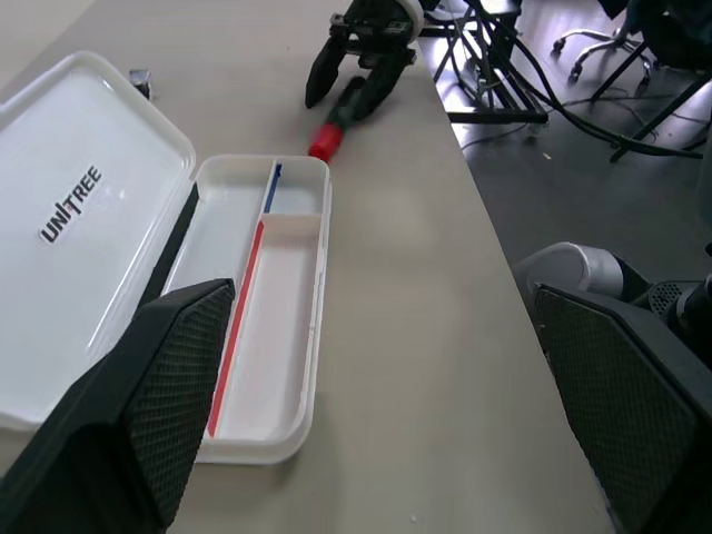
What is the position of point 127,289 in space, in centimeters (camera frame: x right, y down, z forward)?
(-11.8, 1.0, 22.7)

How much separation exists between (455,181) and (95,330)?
0.274 meters

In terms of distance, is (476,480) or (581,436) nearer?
(581,436)

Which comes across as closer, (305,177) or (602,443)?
(602,443)

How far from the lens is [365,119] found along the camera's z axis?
0.418 metres

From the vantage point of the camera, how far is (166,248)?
0.867ft

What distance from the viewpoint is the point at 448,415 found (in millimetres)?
213

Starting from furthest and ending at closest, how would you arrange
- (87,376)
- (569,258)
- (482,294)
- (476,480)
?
(569,258), (482,294), (476,480), (87,376)

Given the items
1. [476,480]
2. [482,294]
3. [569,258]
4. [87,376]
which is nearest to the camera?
[87,376]

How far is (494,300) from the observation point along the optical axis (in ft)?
0.877

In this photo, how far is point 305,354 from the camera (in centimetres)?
22.6

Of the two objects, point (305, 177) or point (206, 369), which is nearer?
point (206, 369)

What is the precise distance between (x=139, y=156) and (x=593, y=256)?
0.384 meters

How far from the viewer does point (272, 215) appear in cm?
28.2

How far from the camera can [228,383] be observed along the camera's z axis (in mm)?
221

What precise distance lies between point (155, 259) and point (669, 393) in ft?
0.797

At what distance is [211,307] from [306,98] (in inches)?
14.05

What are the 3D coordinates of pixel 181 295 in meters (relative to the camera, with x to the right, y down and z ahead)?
(-0.034, 0.005, 0.087)

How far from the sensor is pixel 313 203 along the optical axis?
1.007ft

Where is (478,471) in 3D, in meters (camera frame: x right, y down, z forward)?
(0.056, 0.090, 0.195)

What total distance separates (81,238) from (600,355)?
228mm

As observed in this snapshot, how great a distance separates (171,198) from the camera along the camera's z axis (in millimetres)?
266

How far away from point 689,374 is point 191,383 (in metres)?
0.079
